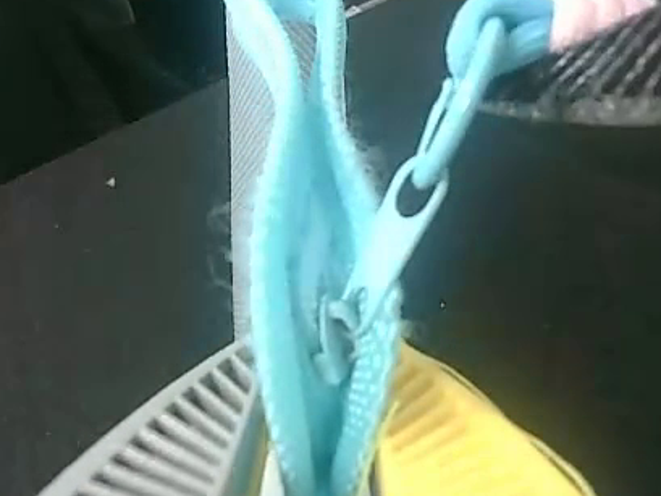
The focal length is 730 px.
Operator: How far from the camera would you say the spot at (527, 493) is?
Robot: The camera is 8.5 cm from the spot at (527, 493).
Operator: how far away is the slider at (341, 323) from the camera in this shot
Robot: Close to 12.1 cm.
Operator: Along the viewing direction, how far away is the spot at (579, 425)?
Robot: Its depth is about 27.6 cm.
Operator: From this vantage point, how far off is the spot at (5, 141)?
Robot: I'd estimate 77.4 cm.
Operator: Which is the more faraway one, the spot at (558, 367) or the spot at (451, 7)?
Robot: The spot at (451, 7) is the farther one.
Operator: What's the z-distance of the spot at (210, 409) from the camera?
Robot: Close to 10.3 cm.
